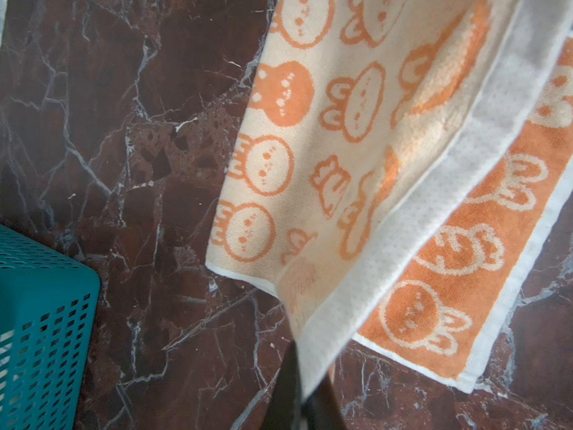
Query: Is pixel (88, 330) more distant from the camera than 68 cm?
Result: no
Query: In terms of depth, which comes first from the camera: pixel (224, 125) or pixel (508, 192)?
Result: pixel (508, 192)
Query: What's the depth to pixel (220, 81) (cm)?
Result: approximately 24.1 cm
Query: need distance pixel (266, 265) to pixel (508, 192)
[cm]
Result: approximately 20.2 cm
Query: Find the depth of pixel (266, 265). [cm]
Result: approximately 22.9 cm
